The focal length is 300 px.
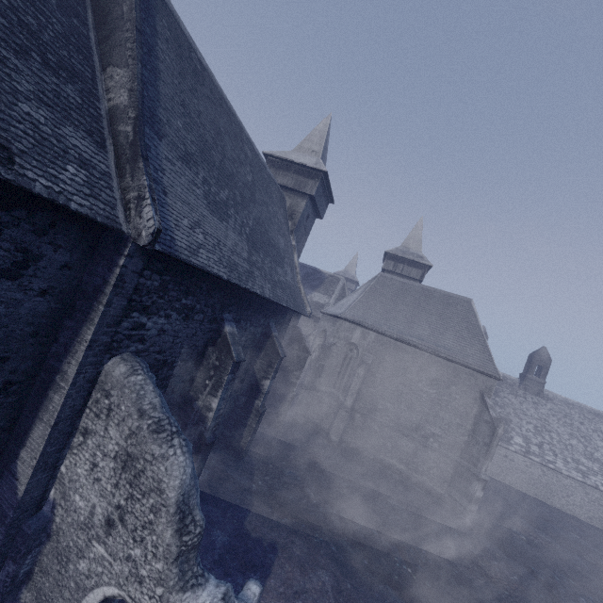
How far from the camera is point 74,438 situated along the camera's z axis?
19.0ft

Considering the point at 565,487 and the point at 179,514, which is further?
the point at 565,487

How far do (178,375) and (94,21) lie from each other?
8.46 meters

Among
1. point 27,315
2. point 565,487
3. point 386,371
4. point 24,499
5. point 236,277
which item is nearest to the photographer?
point 27,315

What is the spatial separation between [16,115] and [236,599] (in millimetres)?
8168

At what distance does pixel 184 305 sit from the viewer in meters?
7.50

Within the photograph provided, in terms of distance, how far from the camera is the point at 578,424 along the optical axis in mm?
28594

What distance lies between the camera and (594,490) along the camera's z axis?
79.7 ft

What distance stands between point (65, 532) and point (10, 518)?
91 centimetres

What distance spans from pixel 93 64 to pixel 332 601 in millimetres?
13894

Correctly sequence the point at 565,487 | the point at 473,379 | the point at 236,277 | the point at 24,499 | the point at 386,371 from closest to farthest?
the point at 24,499, the point at 236,277, the point at 473,379, the point at 386,371, the point at 565,487

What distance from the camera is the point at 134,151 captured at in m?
5.66

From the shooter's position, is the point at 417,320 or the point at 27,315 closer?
the point at 27,315

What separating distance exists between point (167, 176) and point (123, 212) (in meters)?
1.73

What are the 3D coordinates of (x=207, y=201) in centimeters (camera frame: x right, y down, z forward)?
(-263, -282, 846)

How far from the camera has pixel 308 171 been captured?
18.5 m

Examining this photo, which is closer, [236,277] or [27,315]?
[27,315]

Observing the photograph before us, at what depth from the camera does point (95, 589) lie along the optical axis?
16.9 ft

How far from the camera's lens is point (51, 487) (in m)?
5.76

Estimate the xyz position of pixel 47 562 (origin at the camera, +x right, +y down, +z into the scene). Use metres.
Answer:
(-4.67, 4.80, 5.55)

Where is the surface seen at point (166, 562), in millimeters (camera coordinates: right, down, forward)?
(-2162, 4165, 4820)

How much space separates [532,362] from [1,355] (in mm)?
39366

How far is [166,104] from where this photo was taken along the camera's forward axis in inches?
284
